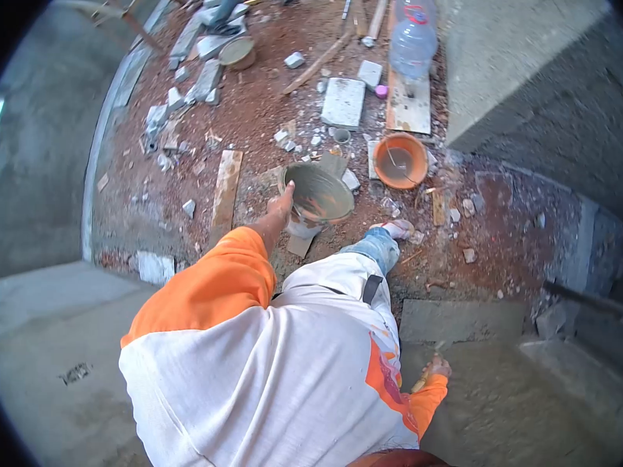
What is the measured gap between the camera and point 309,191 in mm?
855

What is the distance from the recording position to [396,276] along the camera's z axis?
1.251 m

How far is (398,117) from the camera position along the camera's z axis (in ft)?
3.711

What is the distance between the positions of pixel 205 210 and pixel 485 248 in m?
1.748

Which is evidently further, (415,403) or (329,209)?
(329,209)

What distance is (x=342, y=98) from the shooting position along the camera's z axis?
1.136m

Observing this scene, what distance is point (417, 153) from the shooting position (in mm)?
977

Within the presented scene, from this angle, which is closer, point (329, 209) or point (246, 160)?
point (329, 209)

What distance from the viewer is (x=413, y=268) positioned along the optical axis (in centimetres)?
123.3

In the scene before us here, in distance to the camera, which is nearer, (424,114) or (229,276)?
(229,276)

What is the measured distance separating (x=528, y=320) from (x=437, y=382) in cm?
139.2

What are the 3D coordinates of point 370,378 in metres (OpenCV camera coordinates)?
(0.046, 0.118, 0.164)

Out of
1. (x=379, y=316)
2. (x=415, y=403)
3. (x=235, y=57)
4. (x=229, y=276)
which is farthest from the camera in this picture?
(x=235, y=57)

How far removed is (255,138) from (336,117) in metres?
0.493

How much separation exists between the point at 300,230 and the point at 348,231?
1.883ft

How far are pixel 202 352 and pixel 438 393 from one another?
1.873ft

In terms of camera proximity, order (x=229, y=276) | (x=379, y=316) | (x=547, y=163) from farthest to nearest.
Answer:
(x=547, y=163)
(x=379, y=316)
(x=229, y=276)

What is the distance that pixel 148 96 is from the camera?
1.488 metres

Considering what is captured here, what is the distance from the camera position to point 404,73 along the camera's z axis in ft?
3.639

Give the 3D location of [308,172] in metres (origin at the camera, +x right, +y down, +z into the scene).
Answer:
(-0.013, -0.210, 0.809)

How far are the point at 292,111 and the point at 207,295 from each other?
53.35 inches

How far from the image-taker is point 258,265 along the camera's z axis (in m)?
0.247

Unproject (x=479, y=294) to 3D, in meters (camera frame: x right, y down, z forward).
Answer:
(1.013, 0.372, 1.159)
